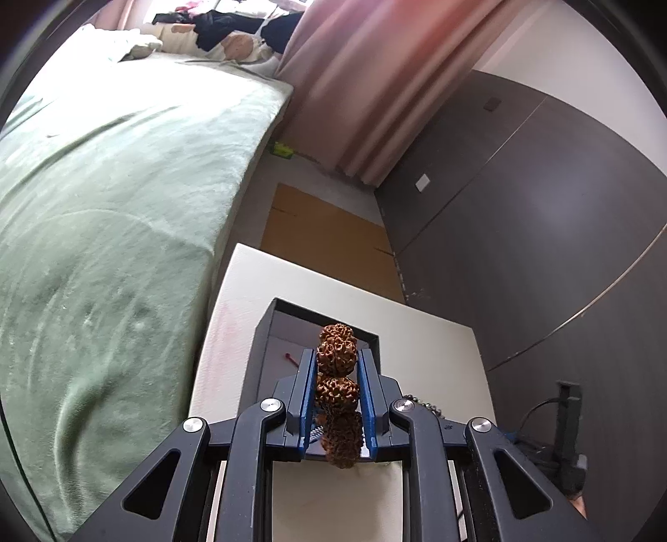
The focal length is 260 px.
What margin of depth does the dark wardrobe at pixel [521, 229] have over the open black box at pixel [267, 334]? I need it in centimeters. The dark wardrobe at pixel [521, 229] sits 49.3 centimeters further back.
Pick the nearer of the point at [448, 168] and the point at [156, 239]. Looks like the point at [156, 239].
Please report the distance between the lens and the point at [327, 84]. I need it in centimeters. 103.1 centimeters from the camera.
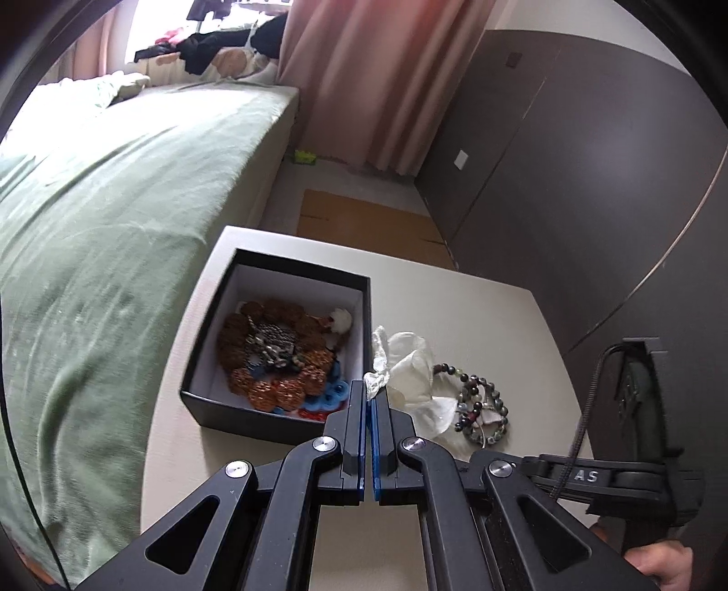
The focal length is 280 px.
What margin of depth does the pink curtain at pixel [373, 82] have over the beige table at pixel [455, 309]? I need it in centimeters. The pink curtain at pixel [373, 82] sits 70.5 centimeters further back.
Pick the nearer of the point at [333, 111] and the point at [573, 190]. Looks like the point at [573, 190].
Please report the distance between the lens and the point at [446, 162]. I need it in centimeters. 122.0 centimeters from the camera.
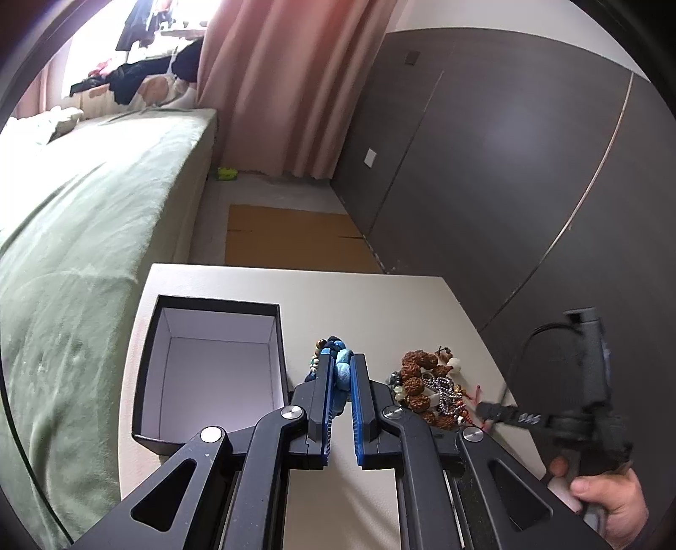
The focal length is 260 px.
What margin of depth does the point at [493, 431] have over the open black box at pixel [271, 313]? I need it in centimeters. The point at [493, 431] sits 3.0 centimeters further back.
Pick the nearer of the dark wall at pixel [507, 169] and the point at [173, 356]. Looks like the point at [173, 356].
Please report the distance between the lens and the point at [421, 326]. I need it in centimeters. 31.5 centimeters from the camera.
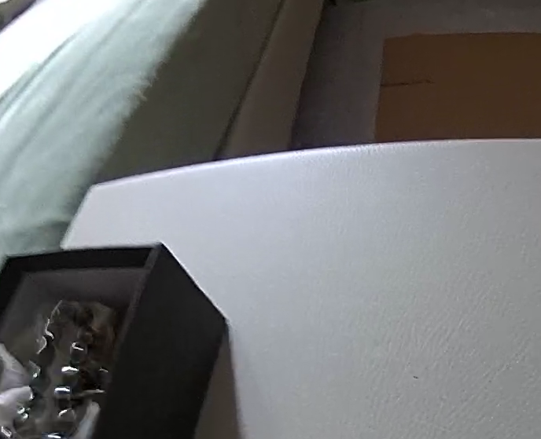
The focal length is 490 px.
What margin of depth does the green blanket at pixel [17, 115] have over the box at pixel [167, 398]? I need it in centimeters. The green blanket at pixel [17, 115] sits 37.3 centimeters further back.
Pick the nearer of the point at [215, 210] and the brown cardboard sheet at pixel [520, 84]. Looks like the point at [215, 210].
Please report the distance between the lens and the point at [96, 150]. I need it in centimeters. 39.8 centimeters from the camera.
